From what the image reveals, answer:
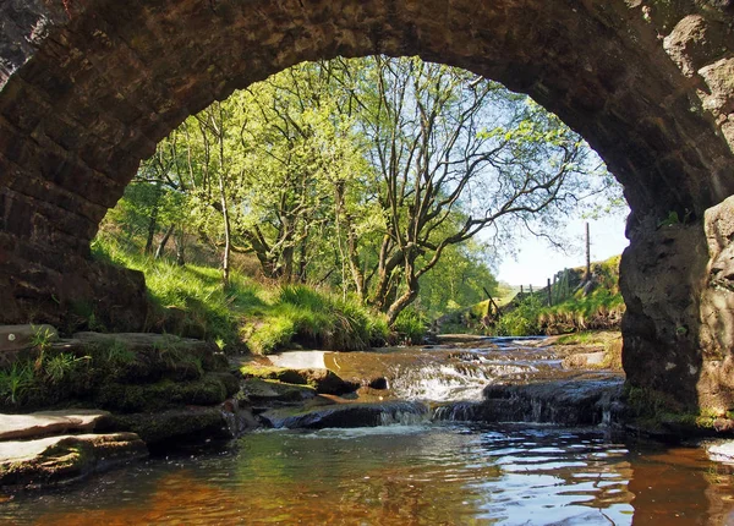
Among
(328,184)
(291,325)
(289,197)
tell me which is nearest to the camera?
(291,325)

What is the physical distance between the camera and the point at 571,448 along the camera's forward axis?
5.36 meters

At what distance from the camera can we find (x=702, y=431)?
18.0 ft

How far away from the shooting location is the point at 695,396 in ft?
18.7

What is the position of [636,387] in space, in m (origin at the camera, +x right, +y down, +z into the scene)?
(3.21, 1.48, 6.63)

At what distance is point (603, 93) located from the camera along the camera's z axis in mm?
6375

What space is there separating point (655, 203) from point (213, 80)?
5614 mm

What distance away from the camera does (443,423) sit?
750 cm

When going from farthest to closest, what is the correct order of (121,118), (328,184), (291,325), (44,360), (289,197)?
1. (289,197)
2. (328,184)
3. (291,325)
4. (121,118)
5. (44,360)

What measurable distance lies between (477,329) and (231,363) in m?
23.8

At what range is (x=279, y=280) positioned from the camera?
54.0ft

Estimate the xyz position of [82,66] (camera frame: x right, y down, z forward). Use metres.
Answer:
(-2.90, -2.00, 5.68)

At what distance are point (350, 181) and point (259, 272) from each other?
5.52 m

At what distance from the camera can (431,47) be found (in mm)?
6809

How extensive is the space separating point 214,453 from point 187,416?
0.70m

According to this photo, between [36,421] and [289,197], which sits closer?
[36,421]

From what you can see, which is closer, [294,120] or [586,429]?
[586,429]

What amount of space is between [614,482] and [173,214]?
60.6 feet

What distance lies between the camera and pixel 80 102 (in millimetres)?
6000

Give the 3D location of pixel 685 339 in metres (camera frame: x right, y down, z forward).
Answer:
(3.35, 0.80, 5.85)

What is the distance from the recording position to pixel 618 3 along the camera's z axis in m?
5.34

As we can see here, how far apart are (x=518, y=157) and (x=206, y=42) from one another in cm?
1534

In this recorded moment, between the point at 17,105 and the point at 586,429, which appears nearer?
the point at 17,105
